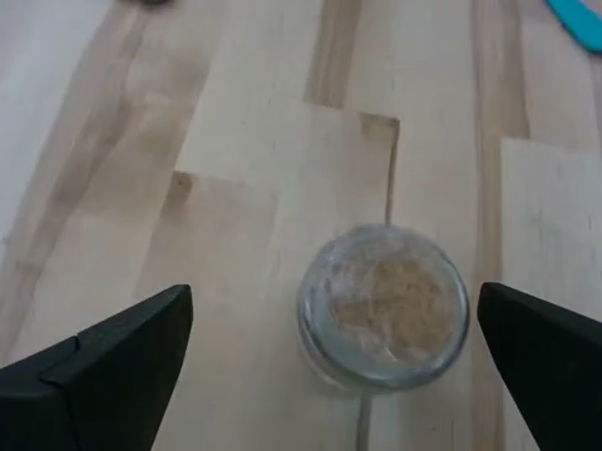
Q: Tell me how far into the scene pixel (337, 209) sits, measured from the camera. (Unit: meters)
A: 0.158 m.
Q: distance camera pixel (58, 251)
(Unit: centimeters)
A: About 14.7 cm.
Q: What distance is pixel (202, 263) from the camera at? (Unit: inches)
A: Its depth is about 5.8 in.
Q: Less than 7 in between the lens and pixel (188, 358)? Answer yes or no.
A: Yes.
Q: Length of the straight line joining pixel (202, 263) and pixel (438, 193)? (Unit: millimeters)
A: Roughly 95 mm.
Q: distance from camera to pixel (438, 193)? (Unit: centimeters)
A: Maybe 16.2 cm.
